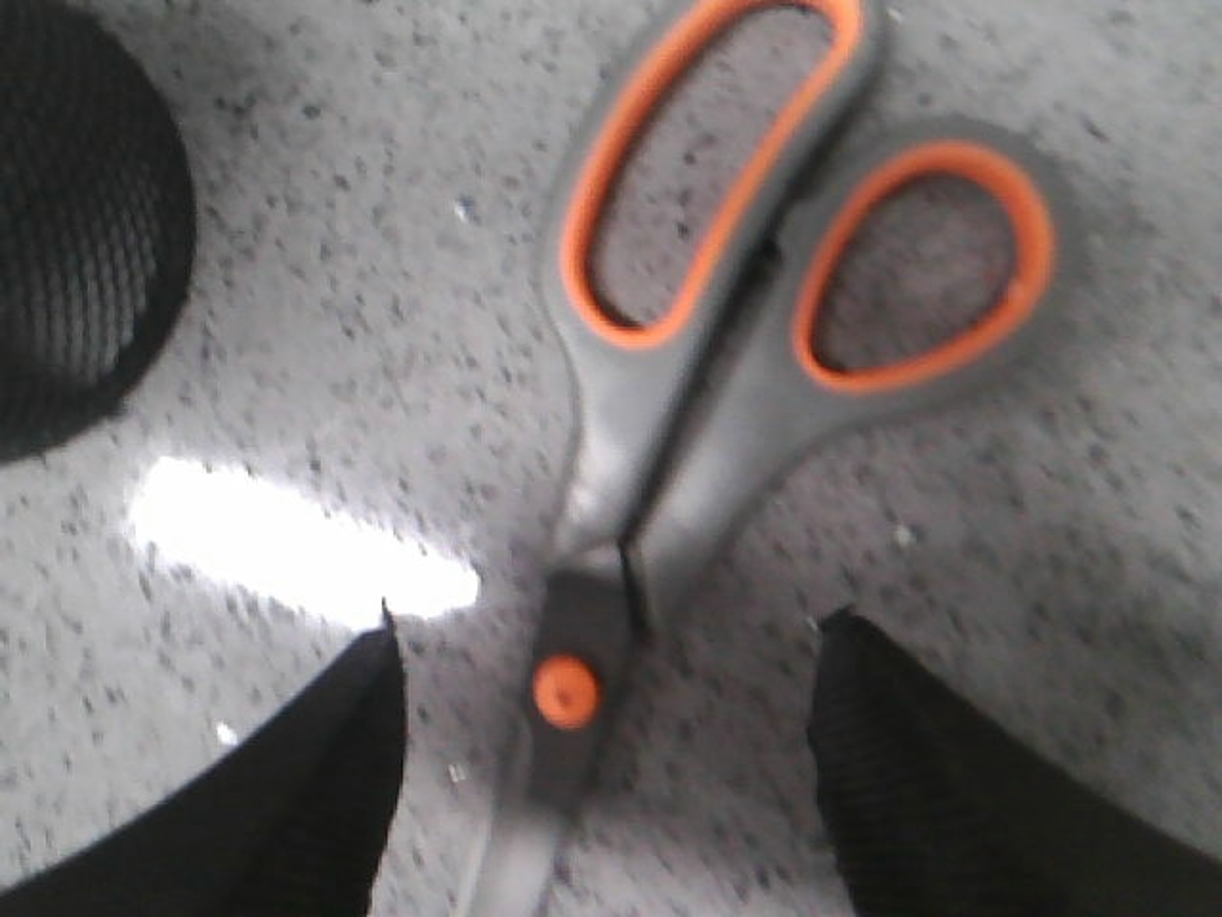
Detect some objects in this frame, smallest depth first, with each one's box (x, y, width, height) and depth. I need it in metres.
- gray and orange scissors: [458, 0, 619, 917], 0.145 m
- black mesh cup: [0, 0, 195, 460], 0.147 m

